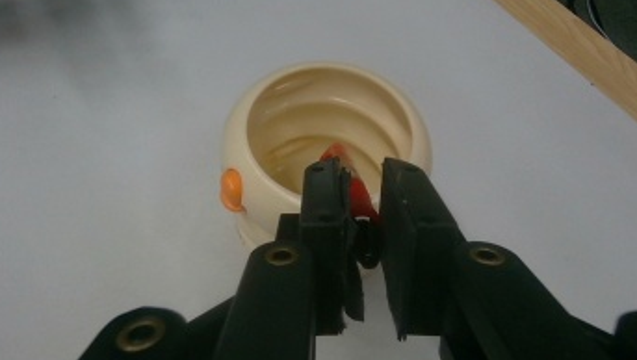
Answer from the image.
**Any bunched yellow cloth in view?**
no

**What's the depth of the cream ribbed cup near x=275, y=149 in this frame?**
~22.9 cm

